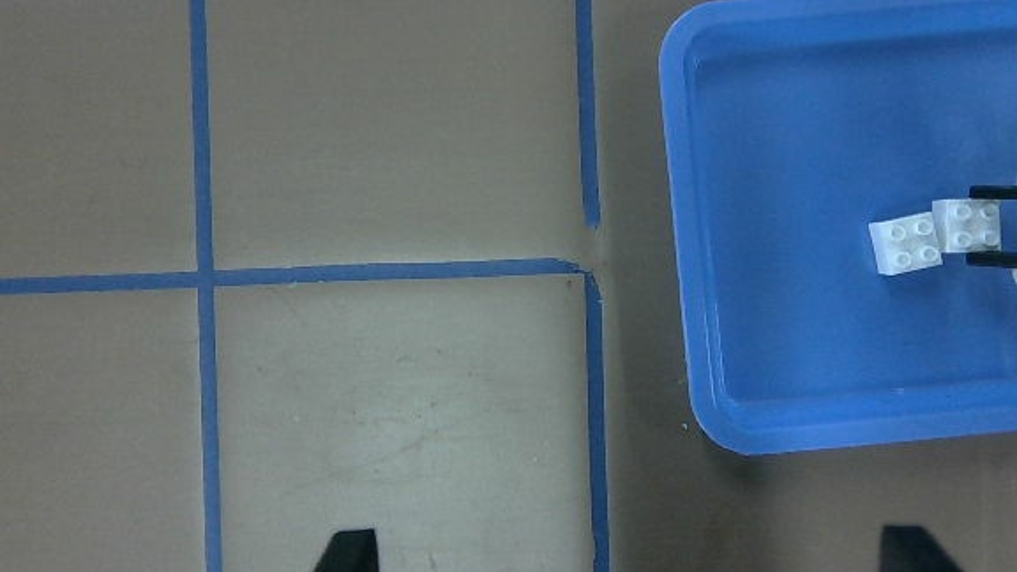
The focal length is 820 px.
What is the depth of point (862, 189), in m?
0.508
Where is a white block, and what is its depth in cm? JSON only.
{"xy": [904, 240], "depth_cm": 48.8}
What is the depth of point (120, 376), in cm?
51.2
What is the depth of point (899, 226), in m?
0.485
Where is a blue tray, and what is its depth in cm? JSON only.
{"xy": [830, 112], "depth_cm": 50.8}
